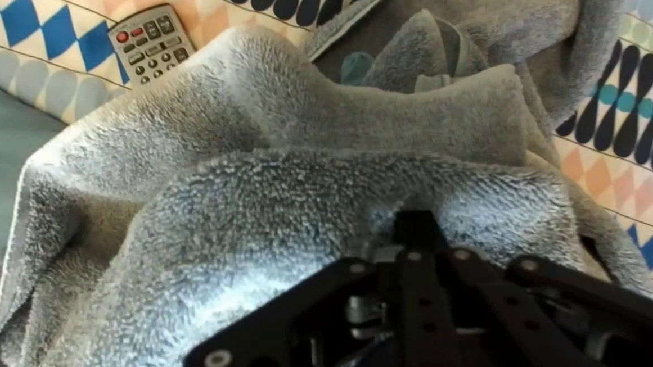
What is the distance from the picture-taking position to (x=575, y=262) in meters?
0.14

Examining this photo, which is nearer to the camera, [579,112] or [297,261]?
[297,261]

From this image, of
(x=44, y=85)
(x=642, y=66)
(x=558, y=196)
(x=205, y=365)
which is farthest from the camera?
(x=642, y=66)

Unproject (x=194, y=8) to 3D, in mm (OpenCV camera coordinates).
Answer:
(-98, -131, 313)

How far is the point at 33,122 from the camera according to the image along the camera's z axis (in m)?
0.28

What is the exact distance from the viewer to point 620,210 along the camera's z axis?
38.0 cm

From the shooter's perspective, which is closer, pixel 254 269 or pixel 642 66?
pixel 254 269

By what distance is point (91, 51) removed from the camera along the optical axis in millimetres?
302

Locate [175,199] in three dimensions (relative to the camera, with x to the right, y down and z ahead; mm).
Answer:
(-52, 6, 145)

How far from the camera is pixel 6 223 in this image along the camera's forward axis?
0.832 feet

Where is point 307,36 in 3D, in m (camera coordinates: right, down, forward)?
(-0.014, -0.115, 0.323)

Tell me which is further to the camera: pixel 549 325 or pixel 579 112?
pixel 579 112

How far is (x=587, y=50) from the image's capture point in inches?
12.79

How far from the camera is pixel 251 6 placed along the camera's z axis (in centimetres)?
31.9

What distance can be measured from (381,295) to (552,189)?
73mm

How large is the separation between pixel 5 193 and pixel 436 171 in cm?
25.9

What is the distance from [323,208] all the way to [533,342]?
3.15 inches

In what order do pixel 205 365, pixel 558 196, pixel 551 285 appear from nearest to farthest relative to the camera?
pixel 205 365 → pixel 551 285 → pixel 558 196

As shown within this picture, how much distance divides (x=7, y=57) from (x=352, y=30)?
0.24 m

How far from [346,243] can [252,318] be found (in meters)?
0.05

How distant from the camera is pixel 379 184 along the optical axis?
0.15 metres

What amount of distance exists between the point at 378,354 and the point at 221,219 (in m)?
0.07

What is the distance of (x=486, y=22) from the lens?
0.31 m
